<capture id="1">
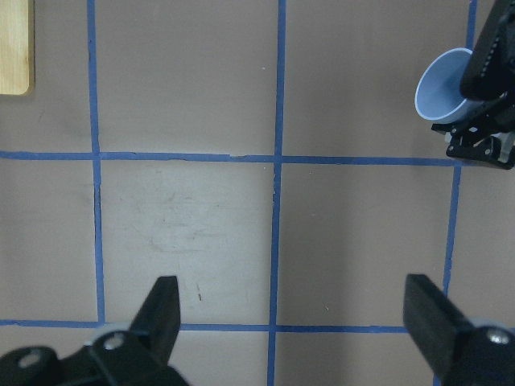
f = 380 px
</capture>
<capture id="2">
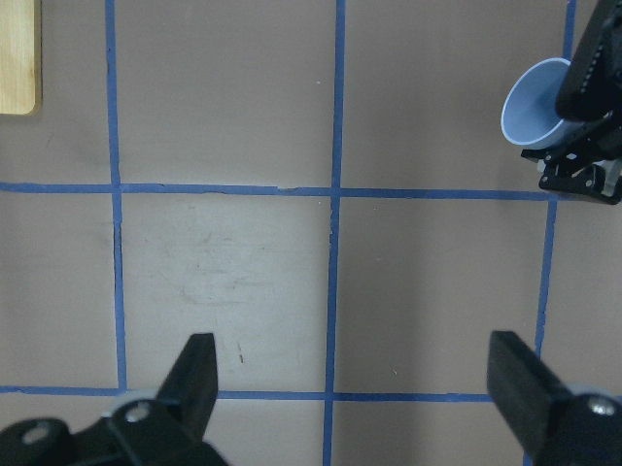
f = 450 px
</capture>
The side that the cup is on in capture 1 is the right.
